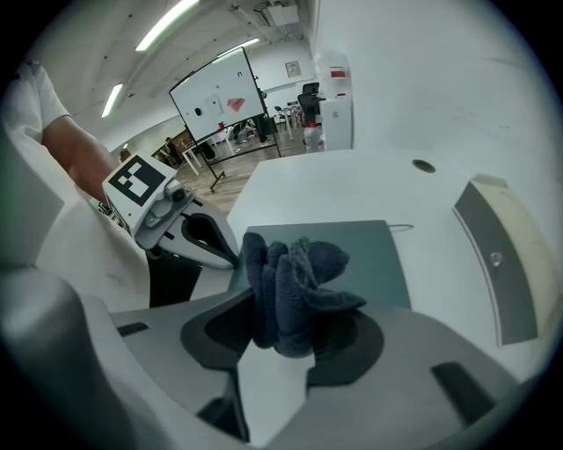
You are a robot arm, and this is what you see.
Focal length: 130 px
The real-world distance between the point at (364, 283) and the bunched dark blue cloth at (294, 286) is approximately 10 cm.
Going straight from the point at (201, 194) to the point at (230, 161) covers 122 cm.
Between the point at (364, 283) and the bunched dark blue cloth at (294, 286), the object deeper in the scene is the point at (364, 283).
Checking the point at (230, 161) against the point at (201, 194), the one with less depth is the point at (201, 194).
